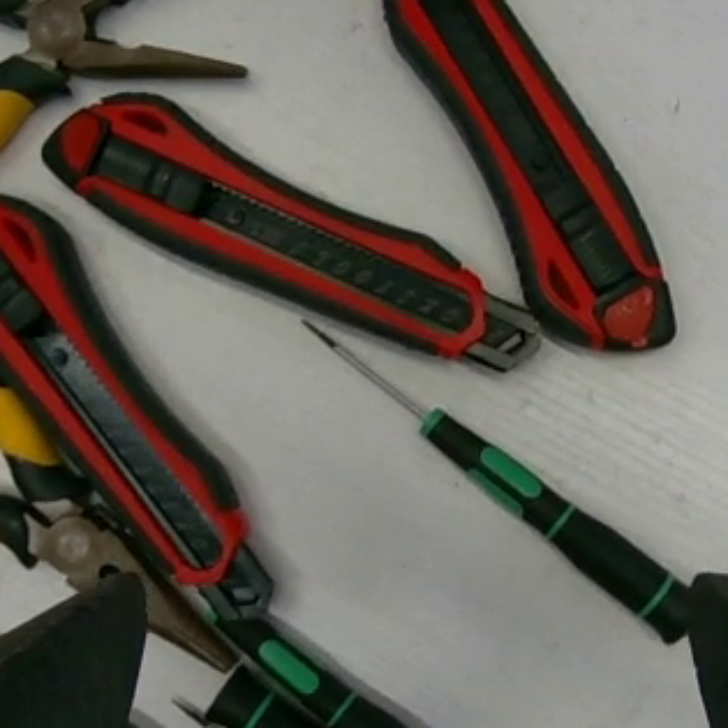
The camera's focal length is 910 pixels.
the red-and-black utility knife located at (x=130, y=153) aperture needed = 3 cm
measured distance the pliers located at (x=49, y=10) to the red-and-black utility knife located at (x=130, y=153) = 6 cm
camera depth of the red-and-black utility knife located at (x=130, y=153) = 27 cm
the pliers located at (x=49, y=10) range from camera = 27 cm
